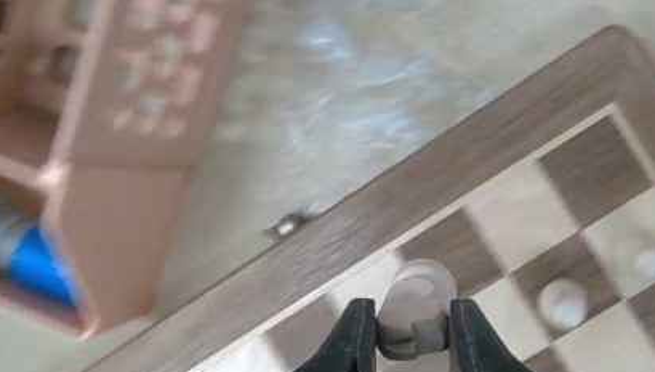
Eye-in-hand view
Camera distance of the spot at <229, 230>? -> The spot at <229, 230> sits about 12 inches away.
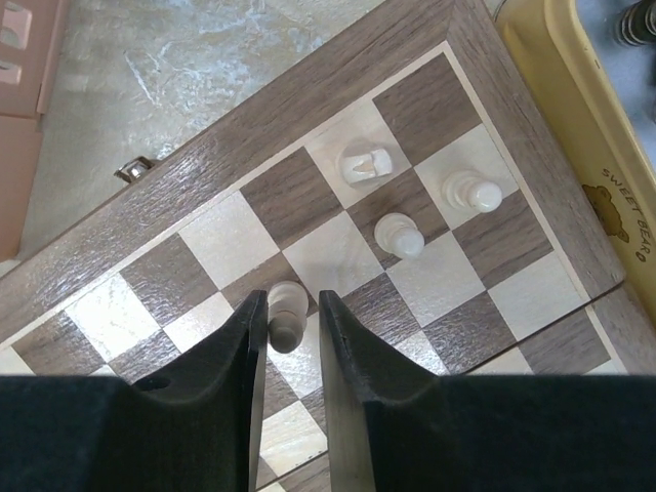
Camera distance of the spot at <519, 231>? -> The spot at <519, 231> sits about 7 inches away.
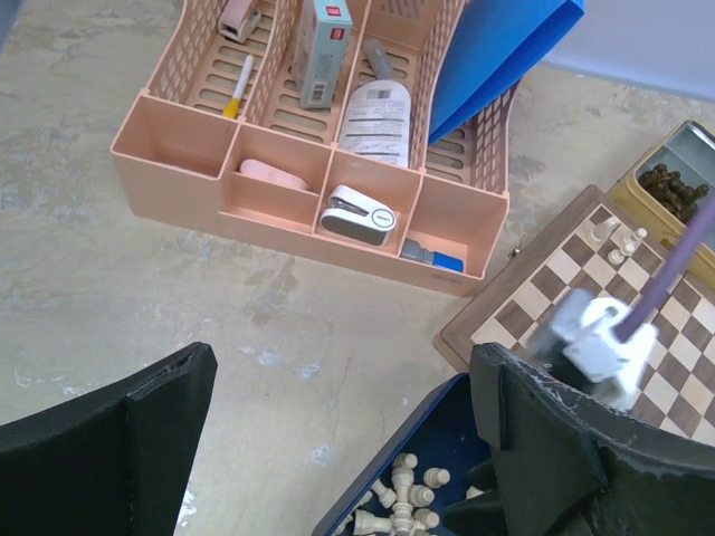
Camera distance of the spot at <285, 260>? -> The spot at <285, 260> sits about 18 inches away.
